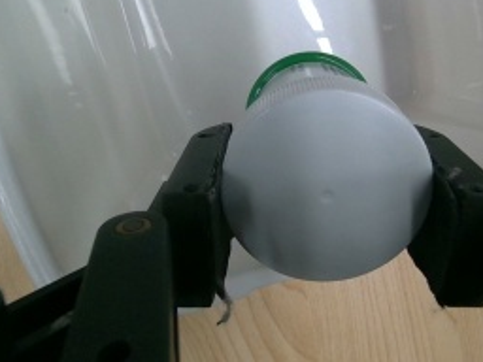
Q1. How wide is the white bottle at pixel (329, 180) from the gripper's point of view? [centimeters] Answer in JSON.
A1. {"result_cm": 4.2}

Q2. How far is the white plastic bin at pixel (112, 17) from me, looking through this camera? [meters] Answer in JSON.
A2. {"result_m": 0.212}

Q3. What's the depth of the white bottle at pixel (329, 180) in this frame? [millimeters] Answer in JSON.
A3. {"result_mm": 81}

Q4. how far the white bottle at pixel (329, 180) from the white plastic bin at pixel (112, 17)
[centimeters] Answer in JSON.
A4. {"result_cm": 17.7}

